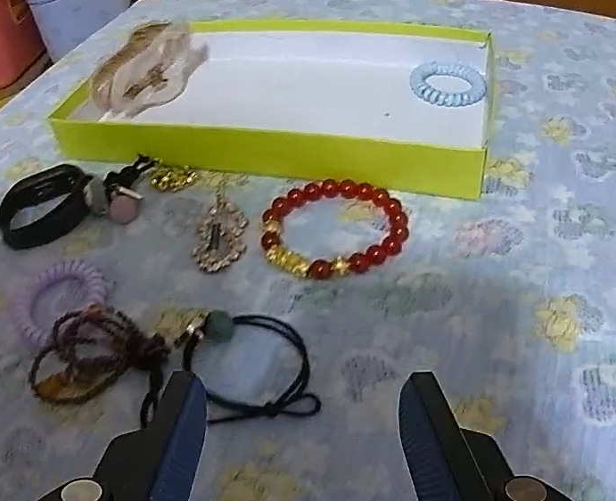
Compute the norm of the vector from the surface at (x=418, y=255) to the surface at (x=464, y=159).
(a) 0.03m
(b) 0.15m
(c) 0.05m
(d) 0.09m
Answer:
c
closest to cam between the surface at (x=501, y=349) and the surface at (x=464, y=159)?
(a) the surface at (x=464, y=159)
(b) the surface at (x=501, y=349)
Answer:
b
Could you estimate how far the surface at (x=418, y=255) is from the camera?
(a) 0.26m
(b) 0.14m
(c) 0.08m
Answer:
a
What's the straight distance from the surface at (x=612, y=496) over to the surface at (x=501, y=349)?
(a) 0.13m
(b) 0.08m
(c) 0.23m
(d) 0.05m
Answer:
b
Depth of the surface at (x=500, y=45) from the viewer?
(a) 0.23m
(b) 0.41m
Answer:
b
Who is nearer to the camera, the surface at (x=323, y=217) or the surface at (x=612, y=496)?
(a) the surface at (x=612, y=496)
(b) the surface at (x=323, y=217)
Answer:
a
